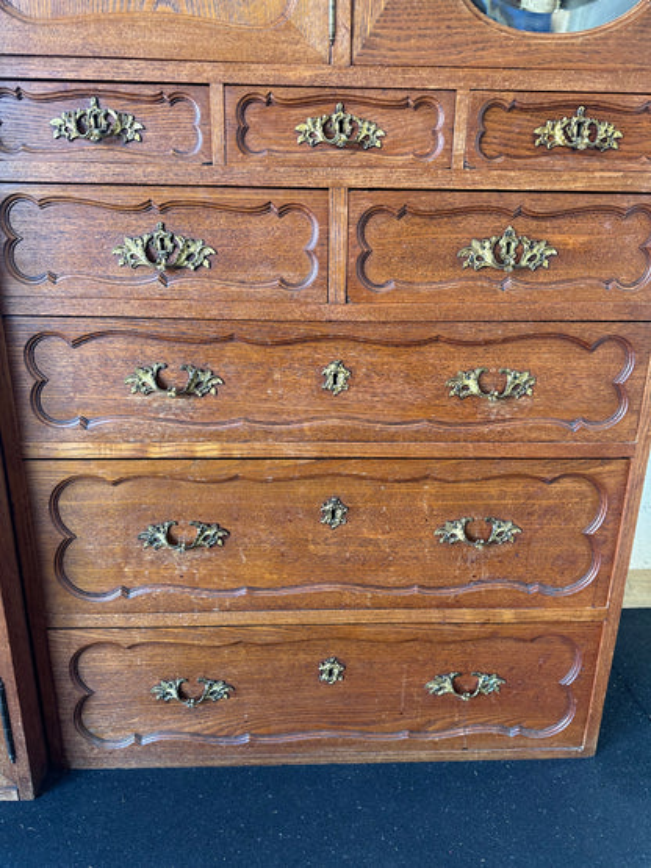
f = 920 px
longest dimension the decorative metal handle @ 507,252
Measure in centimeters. 11.4
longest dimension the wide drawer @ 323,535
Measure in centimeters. 71.3
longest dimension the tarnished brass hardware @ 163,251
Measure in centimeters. 11.3
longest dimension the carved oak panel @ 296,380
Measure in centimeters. 73.6
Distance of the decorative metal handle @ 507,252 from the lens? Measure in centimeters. 104.7
